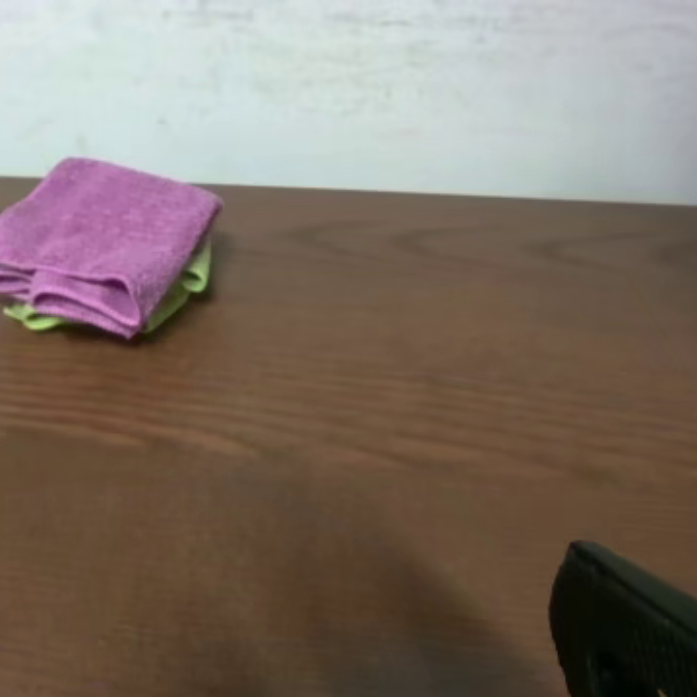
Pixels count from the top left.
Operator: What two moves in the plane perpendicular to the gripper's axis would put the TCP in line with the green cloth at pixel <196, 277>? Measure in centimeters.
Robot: left by 4.2 centimeters, down by 6.9 centimeters
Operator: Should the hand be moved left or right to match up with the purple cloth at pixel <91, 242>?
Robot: left
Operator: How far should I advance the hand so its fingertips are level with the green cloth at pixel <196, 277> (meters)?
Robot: roughly 0.327 meters
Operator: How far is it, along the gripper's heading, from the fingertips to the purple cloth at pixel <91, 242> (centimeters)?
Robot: roughly 31.6 centimeters
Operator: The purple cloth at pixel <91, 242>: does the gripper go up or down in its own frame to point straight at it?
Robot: down
